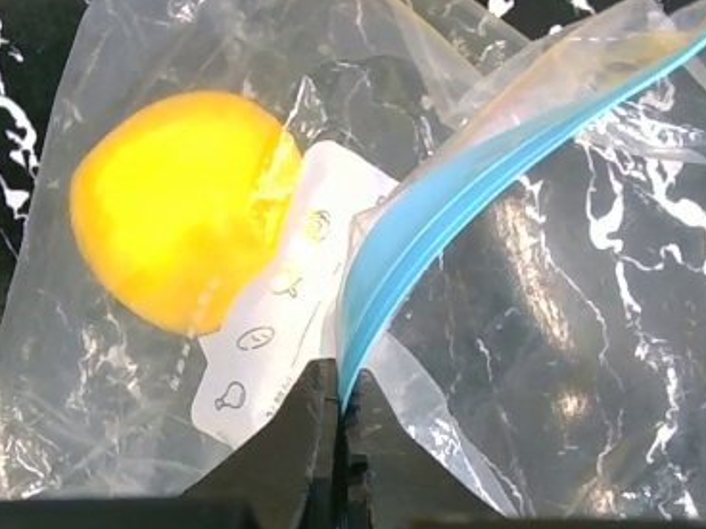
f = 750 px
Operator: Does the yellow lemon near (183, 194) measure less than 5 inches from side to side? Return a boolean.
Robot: true
